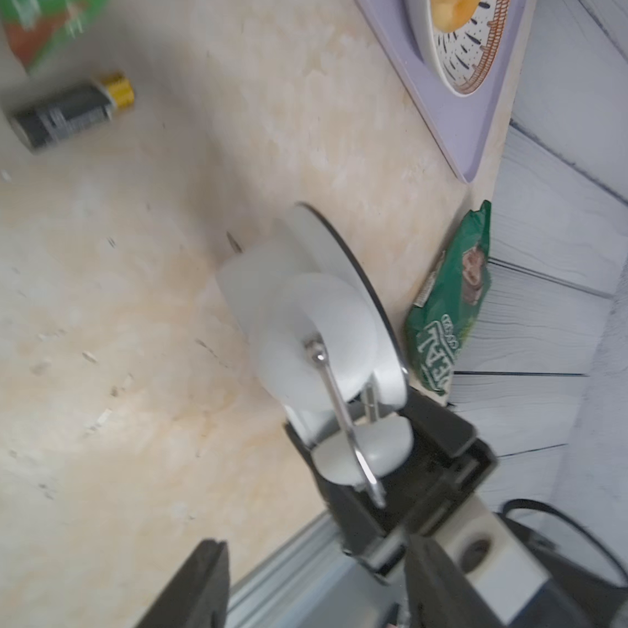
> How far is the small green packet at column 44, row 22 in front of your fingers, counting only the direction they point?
About 8.2cm, forward only.
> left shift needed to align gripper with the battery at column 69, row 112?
yes
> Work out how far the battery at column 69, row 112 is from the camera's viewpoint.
14.7cm.
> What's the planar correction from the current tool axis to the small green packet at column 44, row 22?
Shift it 8.1cm left and 11.8cm up.
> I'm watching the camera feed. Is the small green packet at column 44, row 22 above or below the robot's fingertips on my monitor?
The small green packet at column 44, row 22 appears above the robot's fingertips in the image.
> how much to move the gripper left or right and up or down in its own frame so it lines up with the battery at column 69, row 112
Move 9.4cm left and 9.7cm up.
